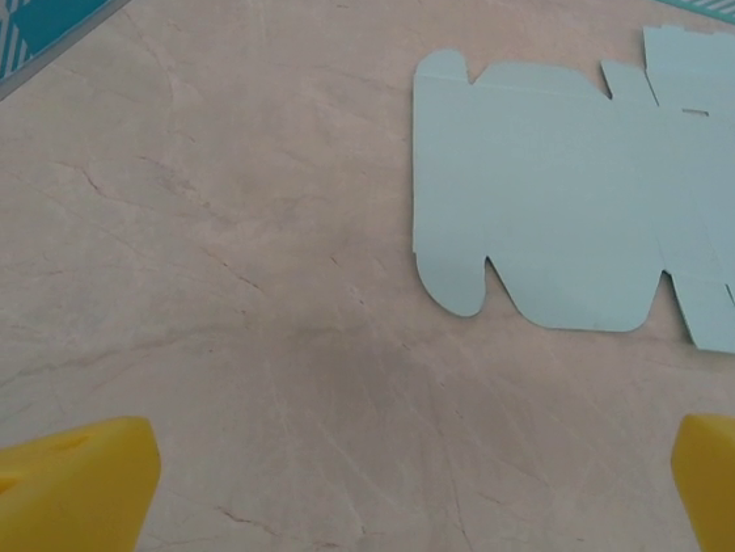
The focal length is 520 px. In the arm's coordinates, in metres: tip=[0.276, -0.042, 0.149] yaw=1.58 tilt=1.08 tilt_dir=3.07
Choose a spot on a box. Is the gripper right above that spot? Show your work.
Box: pixel (575, 196)
Spot straight below the gripper: (359, 536)
Offset right in the image ≈ 0.122 m
Offset up in the image ≈ 0.184 m
Image right, in the arm's axes = (cos(yaw), sin(yaw)) = (cos(1.58), sin(1.58)) = (-0.009, 1.000)
Image up, in the arm's axes = (-sin(yaw), cos(yaw)) = (-1.000, -0.009)
Move = offset right × image right + offset up × image up = 0.122 × (-0.009, 1.000) + 0.184 × (-1.000, -0.009) = (-0.185, 0.120) m
Target = tip + move = (0.276, -0.042) + (-0.185, 0.120) = (0.091, 0.078) m
Length of the move = √((-0.185)² + 0.120²) = 0.221 m
Lined up (within 0.02 m)? 0.221 ≥ 0.02, so no
